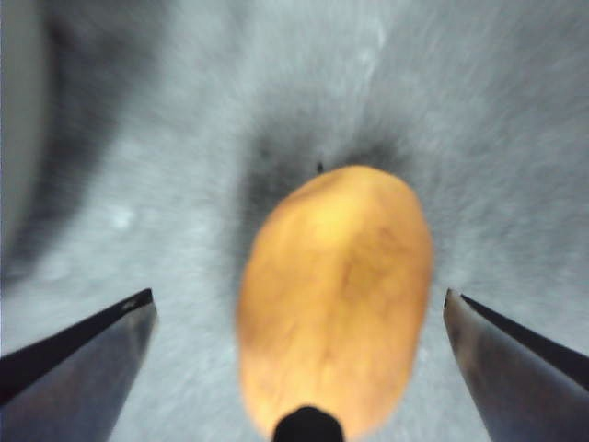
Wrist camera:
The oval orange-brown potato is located 1.2in from the end effector's fingertips.
